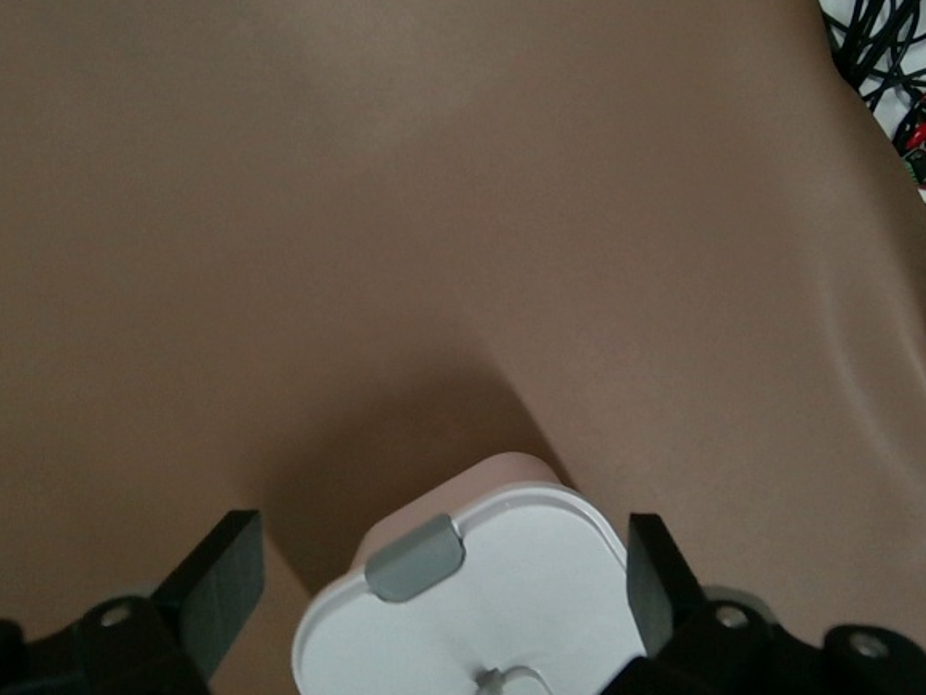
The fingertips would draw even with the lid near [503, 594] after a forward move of 23.0 cm.
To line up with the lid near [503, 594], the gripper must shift right.
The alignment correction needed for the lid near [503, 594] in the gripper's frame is 2.2 cm to the right and 14.0 cm down.
